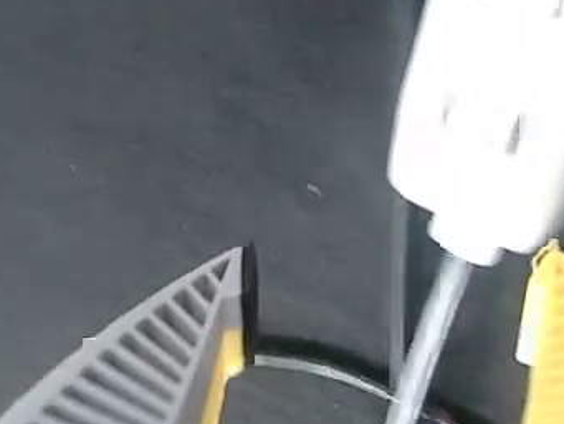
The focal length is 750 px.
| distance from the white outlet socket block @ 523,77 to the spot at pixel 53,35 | 15cm. |
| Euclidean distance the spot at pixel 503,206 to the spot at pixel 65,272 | 17cm. |
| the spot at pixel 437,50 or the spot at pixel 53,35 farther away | The spot at pixel 53,35. |
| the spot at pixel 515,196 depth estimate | 12cm. |
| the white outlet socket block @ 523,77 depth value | 12cm. |
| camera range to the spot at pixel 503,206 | 12cm. |
